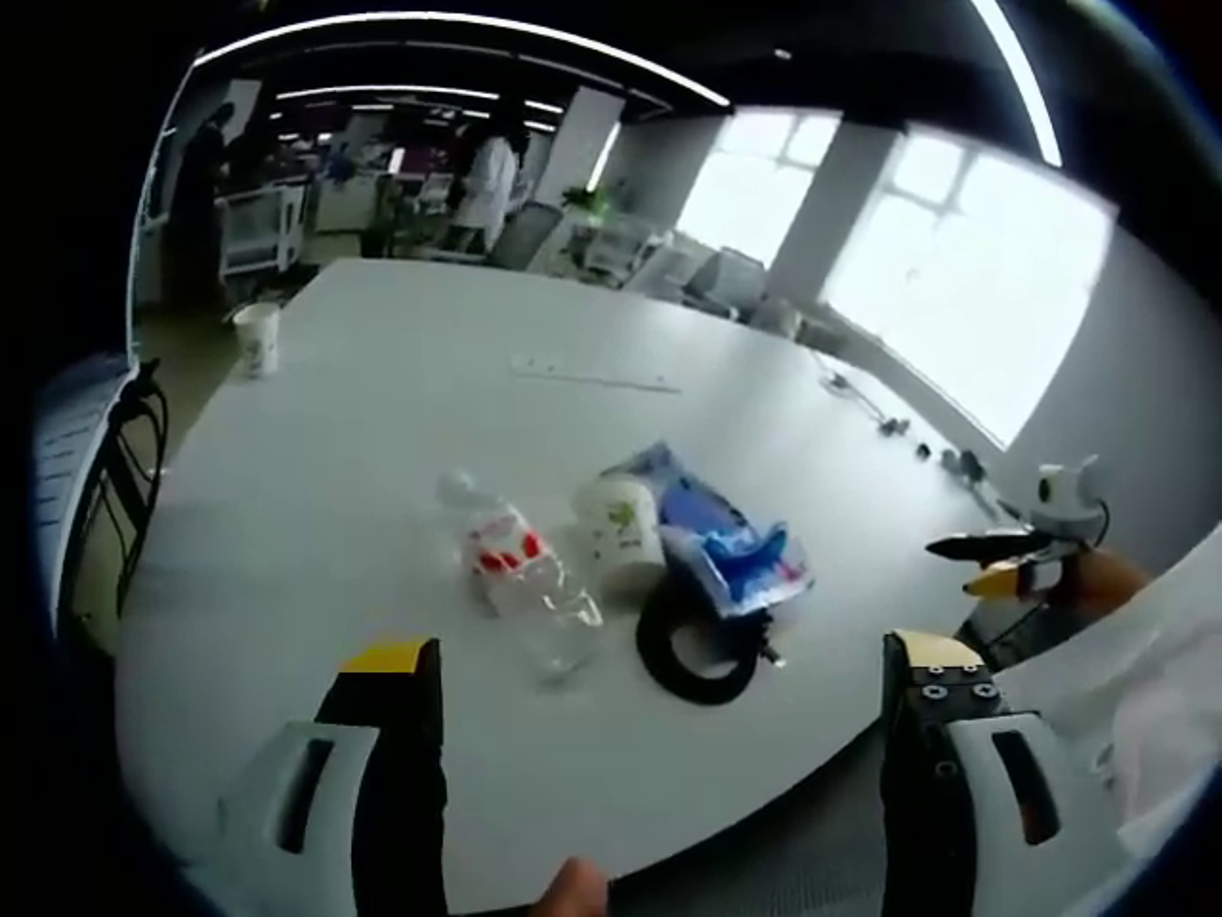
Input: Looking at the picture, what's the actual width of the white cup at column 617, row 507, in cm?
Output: 5.4 cm
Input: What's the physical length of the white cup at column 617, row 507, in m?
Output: 0.103 m
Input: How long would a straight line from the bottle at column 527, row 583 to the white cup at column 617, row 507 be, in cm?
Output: 10.0 cm
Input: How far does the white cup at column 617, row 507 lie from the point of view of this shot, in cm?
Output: 32.3 cm
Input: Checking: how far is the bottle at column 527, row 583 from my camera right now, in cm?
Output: 25.3 cm
